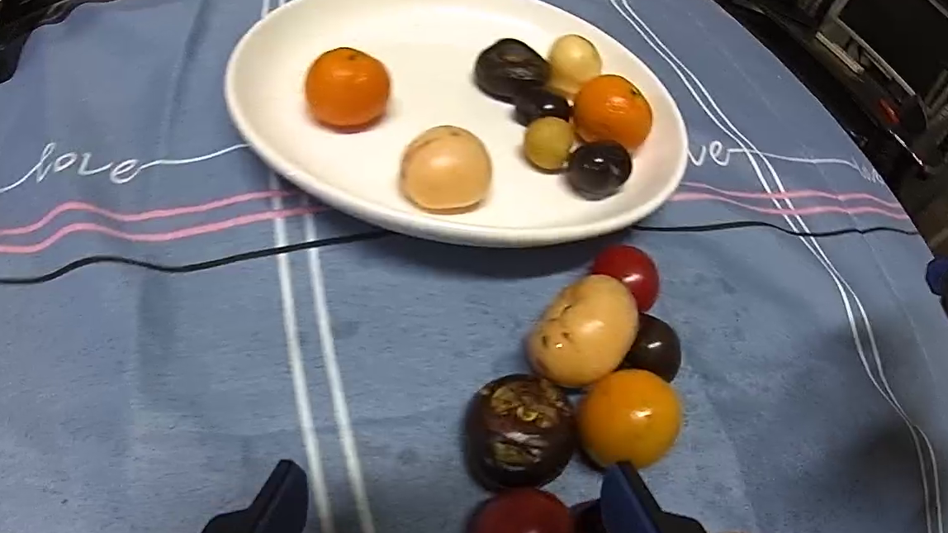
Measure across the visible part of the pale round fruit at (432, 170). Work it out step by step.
Actual size: about 4.0 cm
Endpoints: (399, 170), (492, 170)
Size in pixels = 492 - 399 = 93 px
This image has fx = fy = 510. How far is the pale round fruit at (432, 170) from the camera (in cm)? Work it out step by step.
Depth = focal length * actual size / size in pixels = 510 * 4.0 / 93 = 21.9 cm
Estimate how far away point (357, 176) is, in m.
0.227
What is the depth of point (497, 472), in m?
0.162
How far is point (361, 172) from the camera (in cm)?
22.9
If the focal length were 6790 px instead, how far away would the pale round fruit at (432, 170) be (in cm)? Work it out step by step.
Depth = focal length * actual size / size in pixels = 6790 * 4.0 / 93 = 292.0 cm
